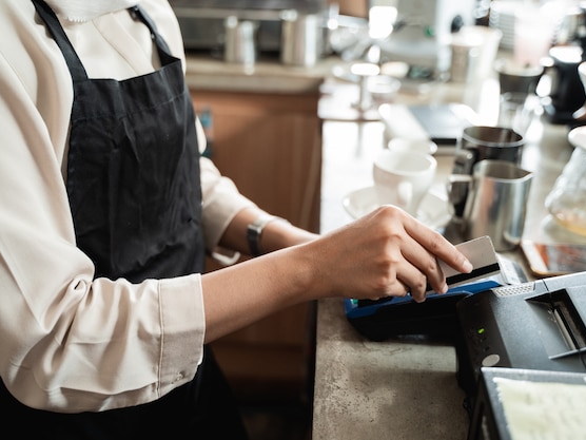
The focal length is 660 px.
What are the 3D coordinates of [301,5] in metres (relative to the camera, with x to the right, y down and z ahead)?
(0.03, -0.69, 2.14)

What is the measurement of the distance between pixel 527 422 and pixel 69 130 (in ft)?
1.92

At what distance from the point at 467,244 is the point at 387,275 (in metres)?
0.12

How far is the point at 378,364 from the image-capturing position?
2.60ft

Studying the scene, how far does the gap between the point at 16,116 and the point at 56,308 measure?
0.20 meters

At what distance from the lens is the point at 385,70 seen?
6.47ft

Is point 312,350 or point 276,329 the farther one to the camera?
point 276,329

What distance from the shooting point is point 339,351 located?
0.81 metres

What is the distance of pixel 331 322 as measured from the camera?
0.87m

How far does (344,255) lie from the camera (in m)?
0.78

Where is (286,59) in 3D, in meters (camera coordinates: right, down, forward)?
(-0.02, -0.50, 2.07)

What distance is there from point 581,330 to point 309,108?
1.44 metres

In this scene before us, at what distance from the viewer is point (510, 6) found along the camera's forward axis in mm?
2067

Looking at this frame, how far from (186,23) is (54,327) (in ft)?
5.14

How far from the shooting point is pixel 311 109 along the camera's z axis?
201cm

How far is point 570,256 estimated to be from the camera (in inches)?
38.6

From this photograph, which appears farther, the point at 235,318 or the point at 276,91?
the point at 276,91

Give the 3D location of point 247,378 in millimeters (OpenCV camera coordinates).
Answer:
(-147, 507, 2130)

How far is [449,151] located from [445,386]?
30.7 inches

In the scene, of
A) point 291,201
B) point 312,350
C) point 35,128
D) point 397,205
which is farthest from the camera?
point 291,201

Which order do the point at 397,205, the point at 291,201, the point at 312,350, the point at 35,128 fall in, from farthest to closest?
the point at 291,201 → the point at 312,350 → the point at 397,205 → the point at 35,128

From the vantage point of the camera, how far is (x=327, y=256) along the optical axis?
79 cm

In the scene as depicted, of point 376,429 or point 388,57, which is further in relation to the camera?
point 388,57
